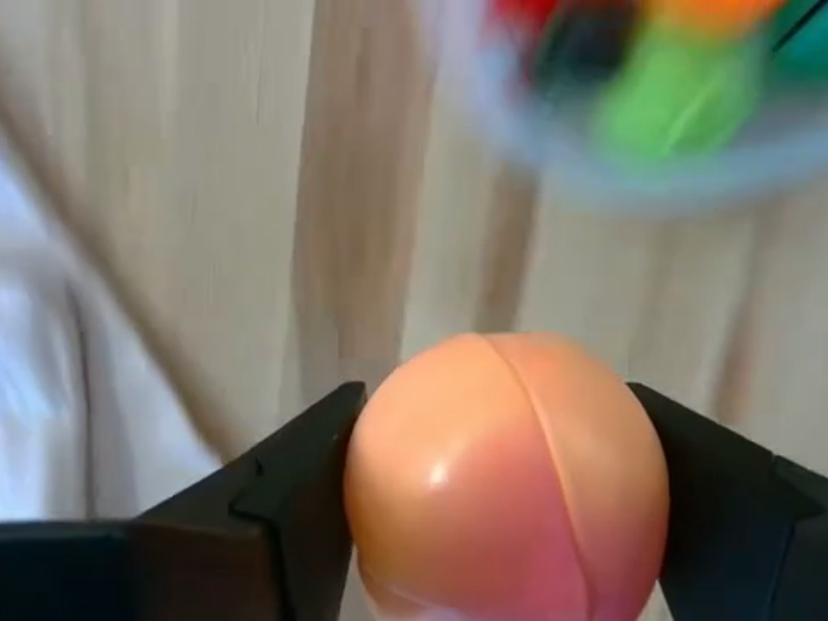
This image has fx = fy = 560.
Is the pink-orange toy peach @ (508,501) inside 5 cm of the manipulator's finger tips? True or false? True
